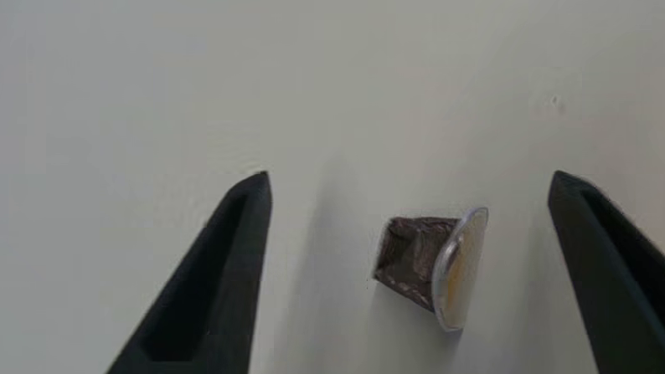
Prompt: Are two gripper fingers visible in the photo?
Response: Yes, two are visible.

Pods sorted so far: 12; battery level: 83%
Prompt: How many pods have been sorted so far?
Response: 12 pods

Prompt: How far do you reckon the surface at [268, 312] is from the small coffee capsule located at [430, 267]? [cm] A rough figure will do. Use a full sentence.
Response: Measured in 3D, the distance from the surface at [268, 312] to the small coffee capsule located at [430, 267] is 6 cm.

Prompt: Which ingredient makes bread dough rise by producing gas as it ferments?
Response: Yeast

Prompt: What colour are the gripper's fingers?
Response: The gripper's fingers are black.

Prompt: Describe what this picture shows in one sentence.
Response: A small, dark, cup-shaped object with a pale rimmed lid lies on its side on a plain light surface, between two dark gripper fingers.

